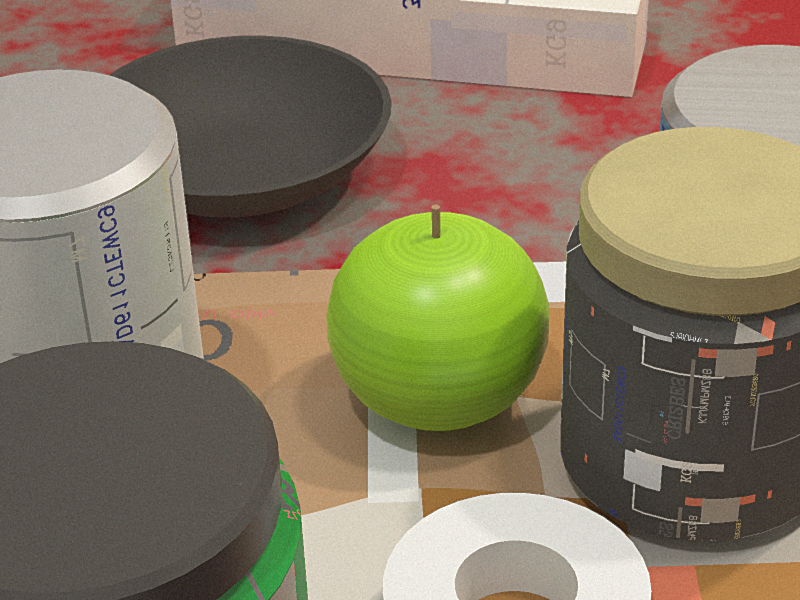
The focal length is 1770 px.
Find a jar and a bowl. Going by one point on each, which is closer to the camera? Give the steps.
Jar: pixel (686, 334), depth: about 45.0 cm
Bowl: pixel (263, 118), depth: about 68.2 cm
Comparison: 45.0 < 68.2
Closer: jar
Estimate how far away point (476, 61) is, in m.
0.702
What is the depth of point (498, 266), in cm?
50.9
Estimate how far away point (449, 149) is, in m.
0.670
